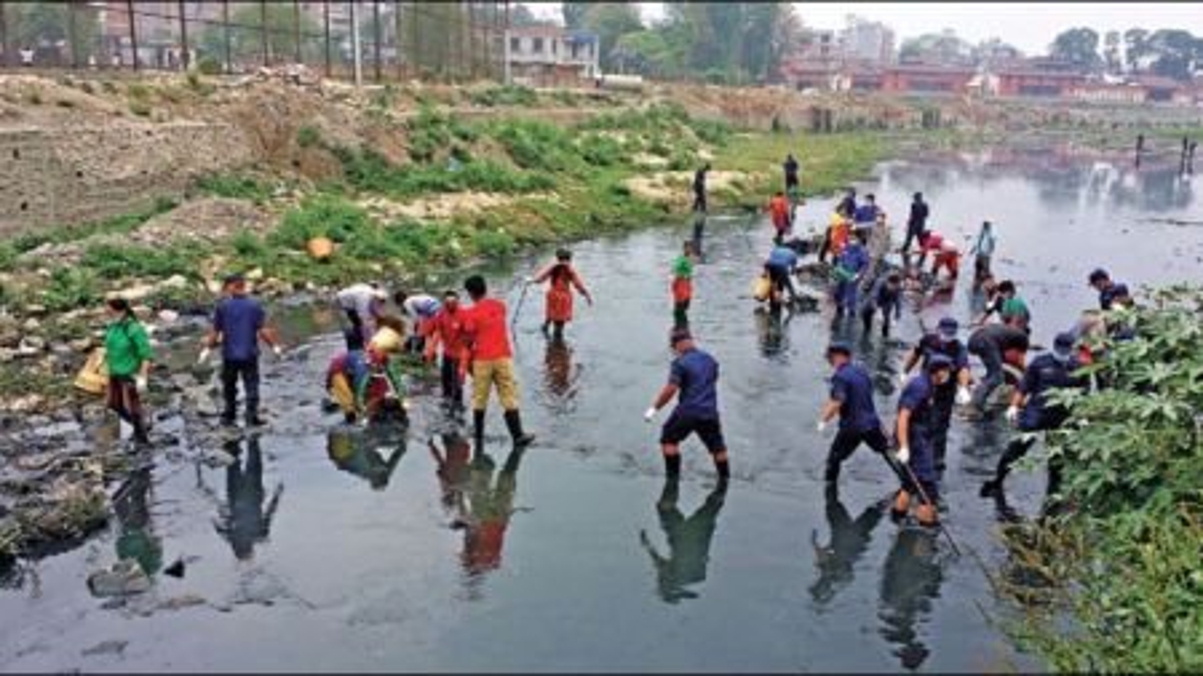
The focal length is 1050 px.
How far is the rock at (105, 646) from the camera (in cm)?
788.3
